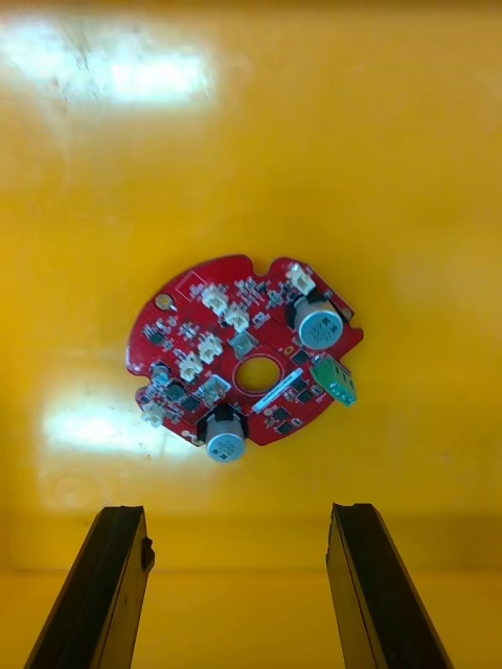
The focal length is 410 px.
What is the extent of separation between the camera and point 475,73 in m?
0.14

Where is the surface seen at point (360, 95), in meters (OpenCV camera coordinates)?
(0.040, -0.077, 0.138)

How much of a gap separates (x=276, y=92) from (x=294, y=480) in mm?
166

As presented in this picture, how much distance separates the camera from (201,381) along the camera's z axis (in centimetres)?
17.0

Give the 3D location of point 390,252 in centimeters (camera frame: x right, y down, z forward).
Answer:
(5.8, -2.8, 15.8)

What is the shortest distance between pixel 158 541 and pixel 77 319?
0.418 feet

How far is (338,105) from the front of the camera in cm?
13.9

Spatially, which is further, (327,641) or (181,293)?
(327,641)

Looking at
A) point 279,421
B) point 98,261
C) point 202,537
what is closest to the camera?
point 98,261

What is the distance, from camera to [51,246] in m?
0.16

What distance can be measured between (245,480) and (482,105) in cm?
18.1

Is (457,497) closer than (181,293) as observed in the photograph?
No

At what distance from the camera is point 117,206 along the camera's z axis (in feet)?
0.49

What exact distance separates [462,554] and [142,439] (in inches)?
7.11

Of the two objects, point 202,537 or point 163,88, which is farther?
point 202,537

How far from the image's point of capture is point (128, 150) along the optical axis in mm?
144

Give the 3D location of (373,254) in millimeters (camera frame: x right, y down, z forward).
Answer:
(51, -27, 158)

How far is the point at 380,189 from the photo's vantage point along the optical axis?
149 mm

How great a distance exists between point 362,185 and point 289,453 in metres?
0.12

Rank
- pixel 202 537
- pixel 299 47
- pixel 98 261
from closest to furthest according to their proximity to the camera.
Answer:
pixel 299 47 < pixel 98 261 < pixel 202 537

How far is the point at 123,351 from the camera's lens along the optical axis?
17.3 centimetres

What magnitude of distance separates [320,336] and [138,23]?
4.67 inches

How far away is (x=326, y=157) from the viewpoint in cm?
14.5
